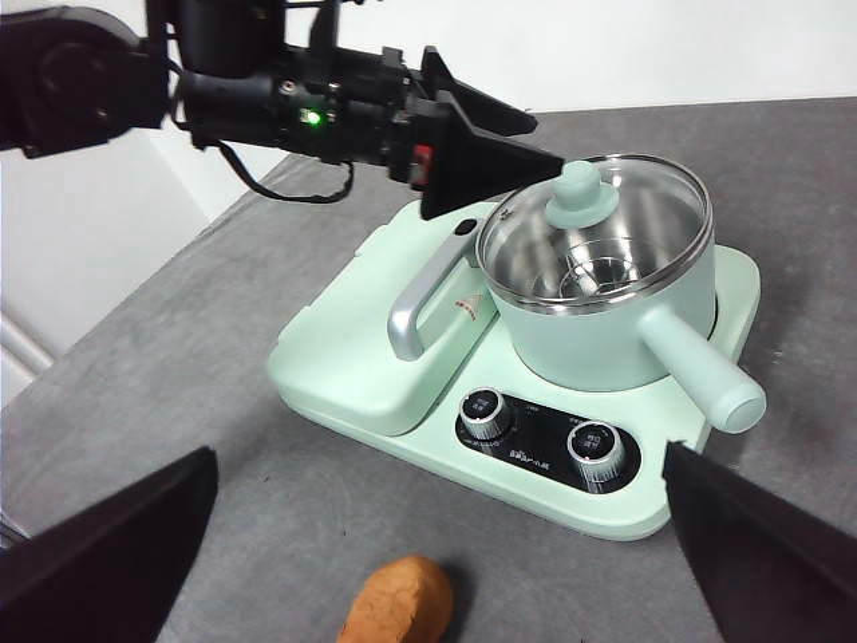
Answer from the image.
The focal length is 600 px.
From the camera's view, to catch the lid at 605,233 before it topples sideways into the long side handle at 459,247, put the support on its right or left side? left
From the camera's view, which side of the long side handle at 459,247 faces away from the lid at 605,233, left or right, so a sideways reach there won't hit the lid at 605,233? left
